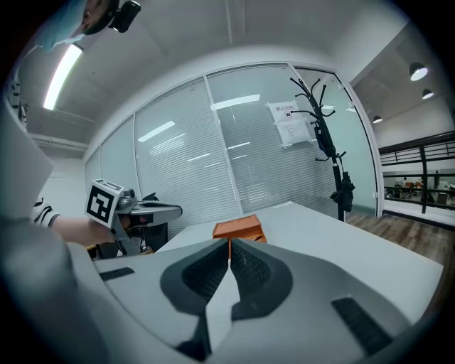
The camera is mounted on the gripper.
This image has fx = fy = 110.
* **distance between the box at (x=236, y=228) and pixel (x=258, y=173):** 573 mm
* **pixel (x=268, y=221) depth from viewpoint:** 624 mm
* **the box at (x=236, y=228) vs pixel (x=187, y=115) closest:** the box at (x=236, y=228)
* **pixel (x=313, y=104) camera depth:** 591 mm
